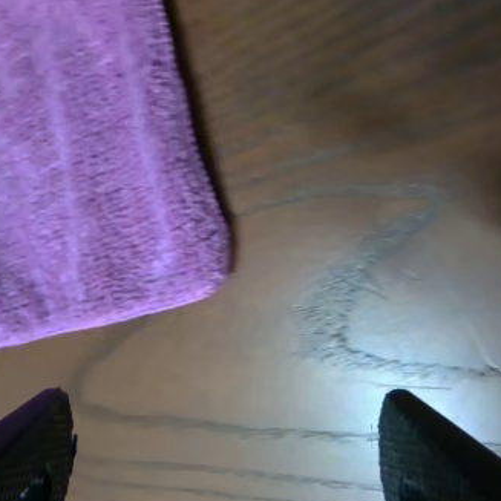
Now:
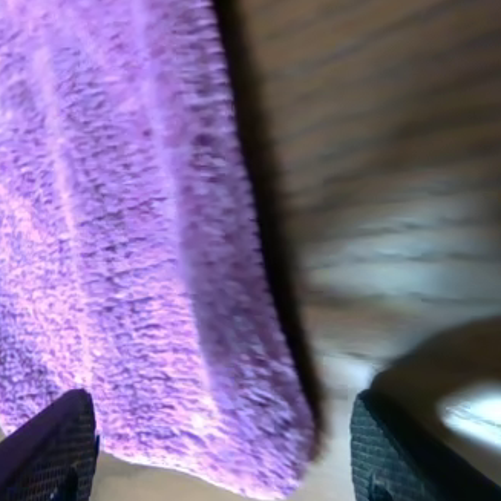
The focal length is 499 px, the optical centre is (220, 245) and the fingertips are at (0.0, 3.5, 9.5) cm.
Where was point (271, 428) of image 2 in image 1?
[203, 235]
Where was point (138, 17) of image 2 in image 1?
[116, 0]
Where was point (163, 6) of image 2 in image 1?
out of view
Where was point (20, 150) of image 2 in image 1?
[24, 105]
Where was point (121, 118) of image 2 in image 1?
[102, 68]
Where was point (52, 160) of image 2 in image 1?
[48, 109]
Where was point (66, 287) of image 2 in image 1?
[56, 202]
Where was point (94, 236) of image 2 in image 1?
[82, 148]
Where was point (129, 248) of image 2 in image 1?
[107, 155]
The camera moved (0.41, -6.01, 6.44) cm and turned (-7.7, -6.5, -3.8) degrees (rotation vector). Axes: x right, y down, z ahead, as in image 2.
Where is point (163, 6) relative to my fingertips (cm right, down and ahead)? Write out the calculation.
Same point in image 1: out of view, so can't triangulate
Depth by eye ≈ 9.6 cm
Right of the camera = (x - centre x) · depth / focal length = (163 - 220) · 9.6 / 499 = -1.1 cm
Down from the camera = (y - centre y) · depth / focal length = (6 - 245) · 9.6 / 499 = -4.6 cm
From the fingertips = (right, down, depth) - fingertips = (-1.1, -4.6, 9.6) - (0.0, 3.5, 9.5) = (-1.1, -8.1, 0.1) cm
Between the fingers? no
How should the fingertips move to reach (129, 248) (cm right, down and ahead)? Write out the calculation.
Same point in image 1: (107, 155)
Lens distortion: small
Corrected for the turn = (107, 155) rotated by (7.7, 6.5, 3.8) degrees = (171, 80)
Shift in y = 80 - 248 = -168 px
Pixels from centre = 80 - 245 = -165 px
Depth = (focal length · move down - pixels from centre · move ahead) / shift = (499 · (-6.01) - (-165) · 6.44) / (-168) = (-2998.99 - (-1062.6)) / (-168) = -1936.39 / (-168) = 11.5 cm
Right of the camera = (x - centre x) · depth / focal length = (129 - 220) · 11.5 / 499 = -2.1 cm
Down from the camera = (y - centre y) · depth / focal length = (248 - 245) · 11.5 / 499 = 0.1 cm
From the fingertips = (right, down, depth) - fingertips = (-2.1, 0.1, 11.5) - (0.0, 3.5, 9.5) = (-2.1, -3.4, 2.0) cm
Between the fingers? no
